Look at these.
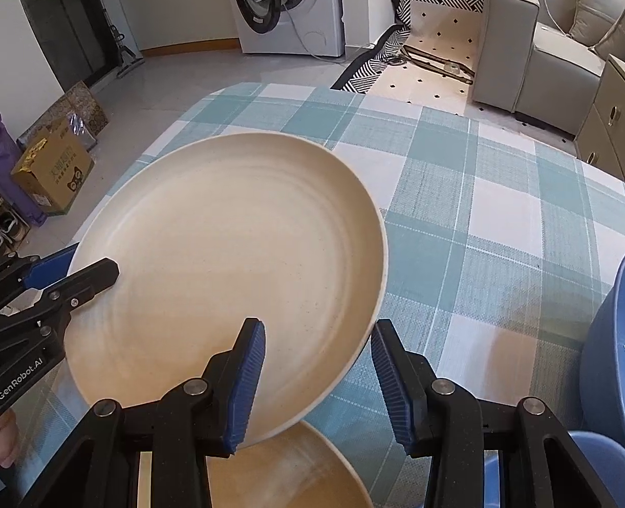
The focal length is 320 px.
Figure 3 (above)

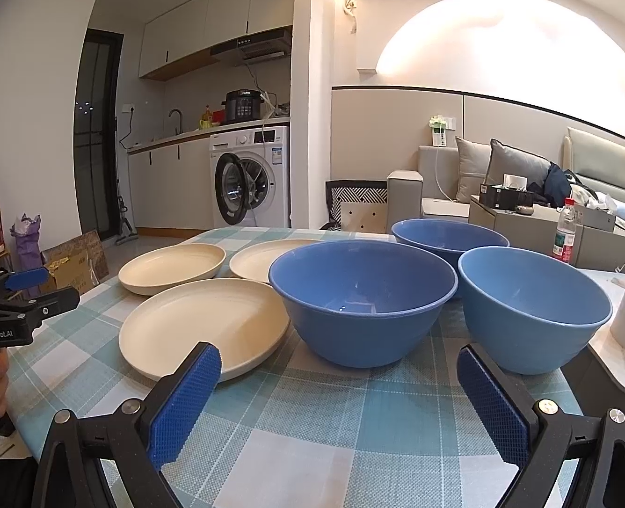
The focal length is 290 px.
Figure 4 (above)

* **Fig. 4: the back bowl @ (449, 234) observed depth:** 42.3 centimetres
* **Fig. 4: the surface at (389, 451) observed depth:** 15.8 centimetres
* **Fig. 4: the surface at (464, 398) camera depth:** 19.3 centimetres
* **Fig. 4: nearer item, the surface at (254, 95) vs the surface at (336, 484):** the surface at (336, 484)
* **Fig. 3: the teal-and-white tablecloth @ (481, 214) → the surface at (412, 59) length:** 146.1 centimetres
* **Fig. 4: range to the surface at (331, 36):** 185.0 centimetres
